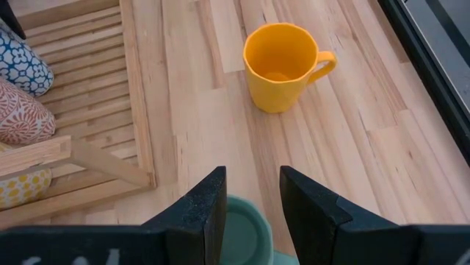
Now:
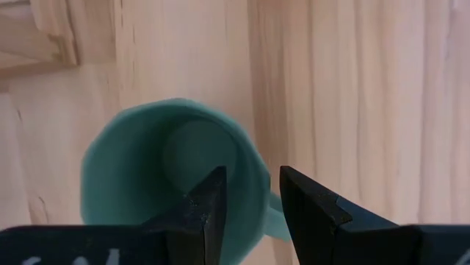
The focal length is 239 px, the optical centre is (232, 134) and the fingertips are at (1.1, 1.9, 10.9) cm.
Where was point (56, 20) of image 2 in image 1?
[149, 164]
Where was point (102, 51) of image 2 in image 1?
[170, 178]
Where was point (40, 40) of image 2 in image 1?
[142, 174]
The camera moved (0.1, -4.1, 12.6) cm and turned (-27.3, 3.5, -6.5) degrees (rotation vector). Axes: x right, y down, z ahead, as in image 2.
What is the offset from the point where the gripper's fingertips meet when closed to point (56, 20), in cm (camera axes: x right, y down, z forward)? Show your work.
Match in image 1: (149, 164)
Lens distortion: small
Corrected for the turn = (149, 164) rotated by (27.3, -3.5, 6.5) degrees = (130, 34)
Shift in x = 130 − 56 = 74 px
Pixels from centre = 130 − 232 = -102 px
Depth = (focal length × move right − pixels from centre × move ahead) ÷ shift = (239 × 0.1 − (-102) × 12.6) ÷ 74 = (23.9 − (-1285.2)) ÷ 74 = 1309.1 ÷ 74 = 17.7 cm
Right of the camera ≈ -13.2 cm
Down from the camera ≈ -8.5 cm
Offset = (right, down, depth) − fingertips = (-13.2, -8.5, 17.7) − (1.1, 1.9, 10.9) = (-14.3, -10.4, 6.8) cm
If I closed now, would that point be between the fingertips? no
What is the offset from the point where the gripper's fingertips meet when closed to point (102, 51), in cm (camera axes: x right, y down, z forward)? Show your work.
Match in image 1: (170, 178)
Lens distortion: small
Corrected for the turn = (170, 178) rotated by (27.3, -3.5, 6.5) degrees = (153, 53)
Shift in x = 153 − 102 = 51 px
Pixels from centre = 153 − 232 = -79 px
Depth = (focal length × move right − pixels from centre × move ahead) ÷ shift = (239 × 0.1 − (-79) × 12.6) ÷ 51 = (23.9 − (-995.4)) ÷ 51 = 1019.3 ÷ 51 = 20.0 cm
Right of the camera = (x − centre x) × depth ÷ focal length = (102 − 232) × 20.0 ÷ 239 = -10.9 cm
Down from the camera = (y − centre y) × depth ÷ focal length = (51 − 134) × 20.0 ÷ 239 = -6.9 cm
Offset = (right, down, depth) − fingertips = (-10.9, -6.9, 20.0) − (1.1, 1.9, 10.9) = (-12.0, -8.8, 9.1) cm
If I closed now, would that point be between the fingertips? no
